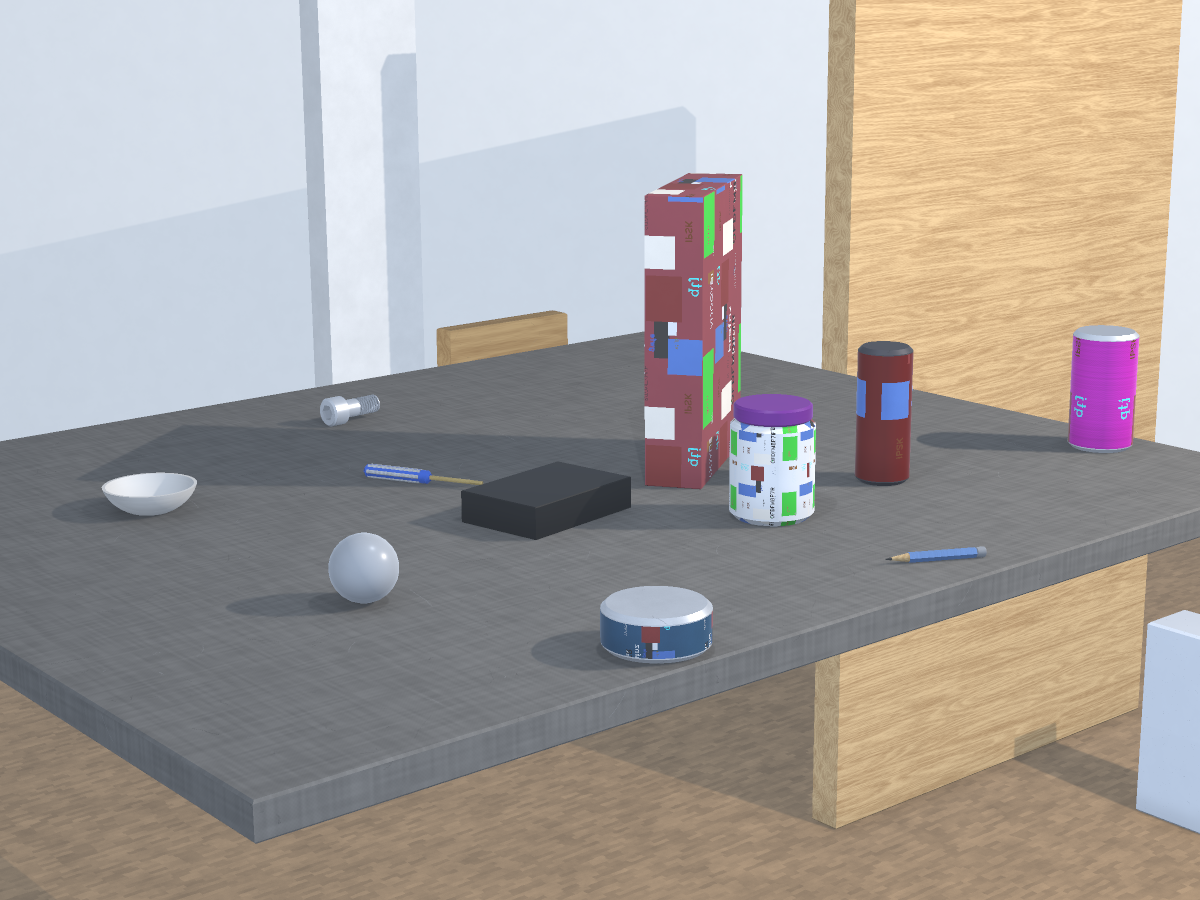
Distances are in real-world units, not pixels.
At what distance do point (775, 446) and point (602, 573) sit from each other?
21.6cm

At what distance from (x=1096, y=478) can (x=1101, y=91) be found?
159.6cm

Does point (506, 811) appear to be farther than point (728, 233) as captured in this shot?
Yes

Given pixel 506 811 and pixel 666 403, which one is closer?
pixel 666 403

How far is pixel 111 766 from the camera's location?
3630 mm

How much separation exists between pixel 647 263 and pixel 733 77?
128.43 inches

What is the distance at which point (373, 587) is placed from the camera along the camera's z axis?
64.29 inches

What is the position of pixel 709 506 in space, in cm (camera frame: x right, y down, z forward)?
(10.3, 5.3, 192.6)

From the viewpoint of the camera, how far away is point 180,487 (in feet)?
6.395

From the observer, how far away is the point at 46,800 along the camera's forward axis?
11.455ft

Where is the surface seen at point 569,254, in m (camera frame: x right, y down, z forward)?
(-0.078, -0.499, 5.252)

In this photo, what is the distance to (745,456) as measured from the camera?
1.850 metres

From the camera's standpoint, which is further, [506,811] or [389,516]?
[506,811]

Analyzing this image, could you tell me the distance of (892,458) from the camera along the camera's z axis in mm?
1980

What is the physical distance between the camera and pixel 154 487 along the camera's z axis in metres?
1.956

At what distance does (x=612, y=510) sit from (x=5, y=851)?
1.799m

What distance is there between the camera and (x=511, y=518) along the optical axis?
1837 mm
